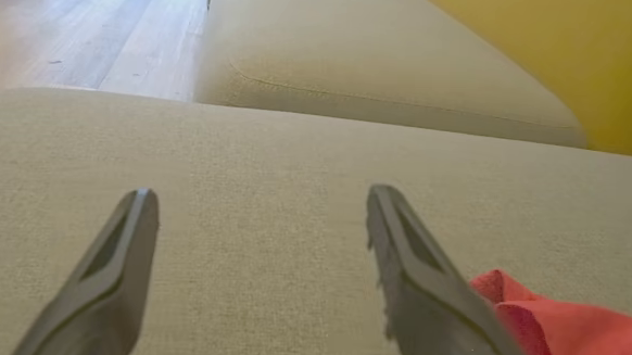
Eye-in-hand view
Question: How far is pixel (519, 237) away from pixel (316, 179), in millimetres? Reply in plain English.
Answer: The segment joining pixel (519, 237) and pixel (316, 179) has a length of 143 mm.

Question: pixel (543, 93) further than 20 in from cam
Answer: yes

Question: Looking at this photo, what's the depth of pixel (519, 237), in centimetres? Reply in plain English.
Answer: Pixel (519, 237) has a depth from the camera of 38.4 cm.

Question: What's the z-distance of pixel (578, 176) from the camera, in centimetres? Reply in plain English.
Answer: From the lens, pixel (578, 176) is about 49.8 cm away.

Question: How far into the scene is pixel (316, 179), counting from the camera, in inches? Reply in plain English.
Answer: The camera is separated from pixel (316, 179) by 15.6 in.

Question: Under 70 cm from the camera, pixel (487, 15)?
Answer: no

